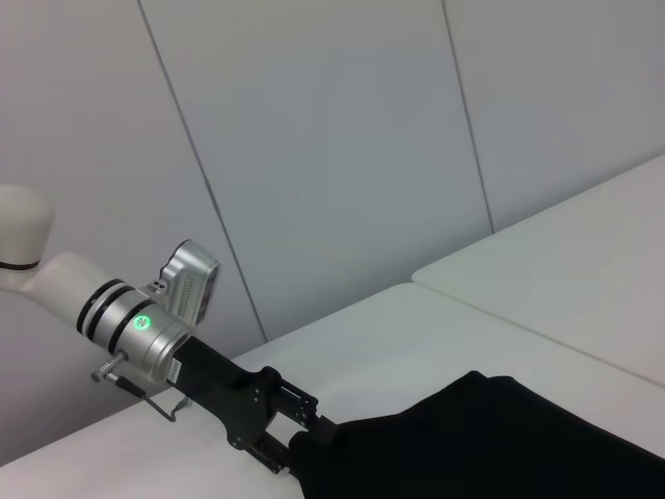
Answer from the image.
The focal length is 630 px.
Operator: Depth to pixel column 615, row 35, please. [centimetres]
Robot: The distance between the lens and pixel column 615, row 35 is 99.4 centimetres.
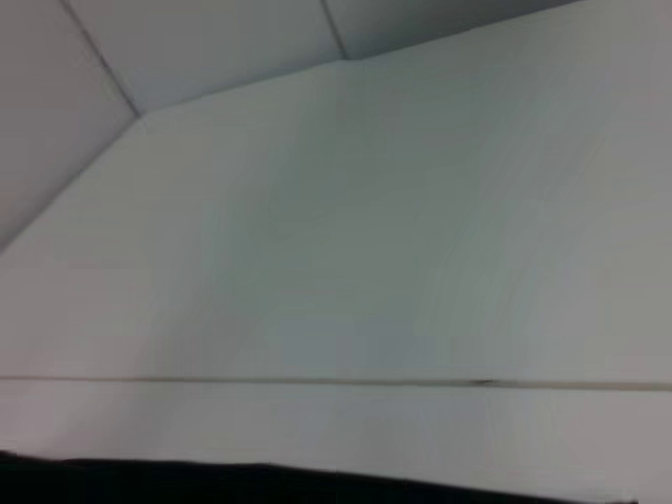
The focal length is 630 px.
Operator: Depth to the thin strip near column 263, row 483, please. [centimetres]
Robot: The distance between the lens and the thin strip near column 263, row 483 is 38.1 centimetres.
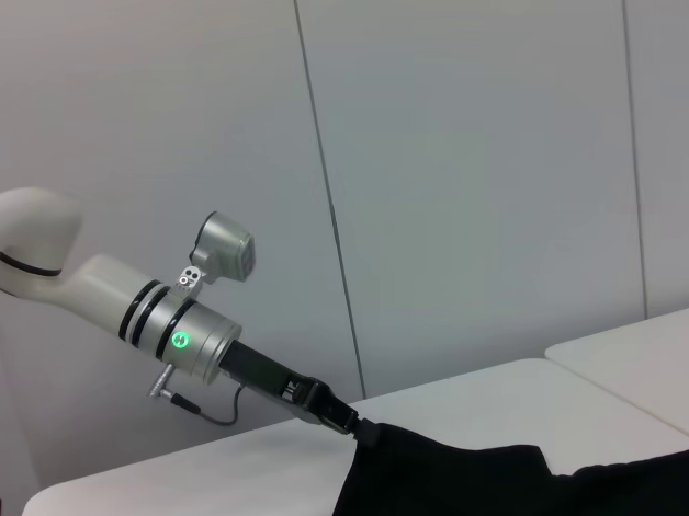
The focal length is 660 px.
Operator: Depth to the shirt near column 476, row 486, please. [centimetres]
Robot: The distance between the lens and the shirt near column 476, row 486 is 53.3 centimetres.
